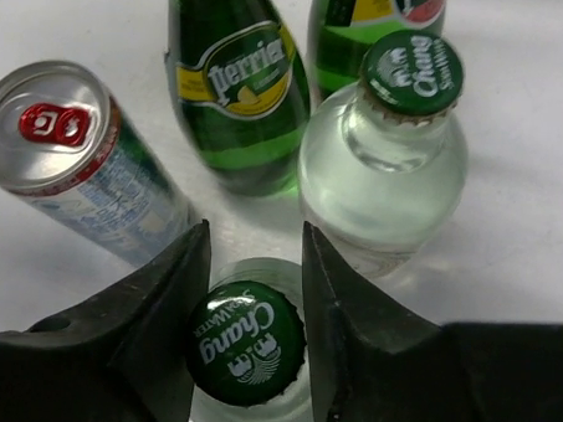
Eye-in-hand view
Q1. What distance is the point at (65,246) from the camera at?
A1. 0.292 m.

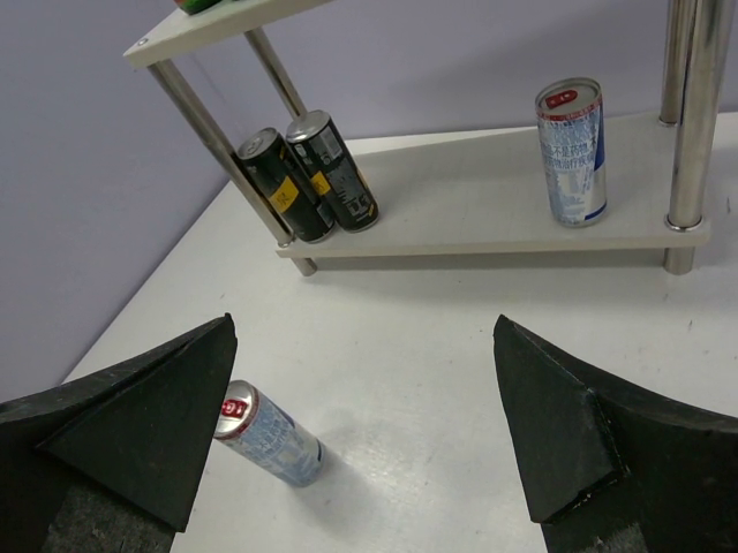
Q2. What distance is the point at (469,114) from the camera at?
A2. 0.720 m.

